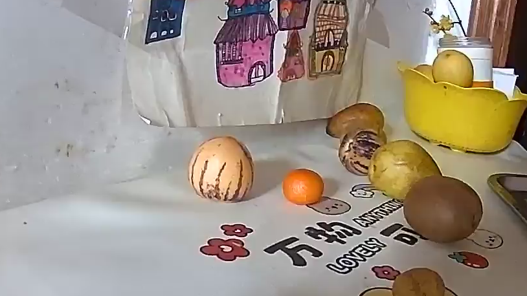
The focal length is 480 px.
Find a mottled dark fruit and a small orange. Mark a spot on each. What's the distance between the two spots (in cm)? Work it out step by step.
Mottled dark fruit: pixel (442, 208), depth ≈ 34.7 cm
Small orange: pixel (302, 187), depth ≈ 38.9 cm
Offset in the image plane ≈ 10.6 cm
Depth offset = 38.9 - 34.7 = 4.2 cm
Straight-line distance = sqrt(offset in the image plane^2 + depth offset^2) = sqrt(10.6^2 + 4.2^2) = 11.4 cm
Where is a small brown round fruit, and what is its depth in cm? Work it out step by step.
Position in the image: (421, 287)
Opposite edges: (392, 292), (445, 292)
Span in the image = 445 - 392 = 53 px
Real span ≈ 3.1 cm
Distance from the camera = focal length * real span / span in the image = 480 * 3.1 / 53 = 28.1 cm
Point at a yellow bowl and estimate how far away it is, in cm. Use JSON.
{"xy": [474, 117], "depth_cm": 60.4}
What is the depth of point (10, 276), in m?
0.235
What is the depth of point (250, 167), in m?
0.374
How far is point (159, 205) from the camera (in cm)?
34.9
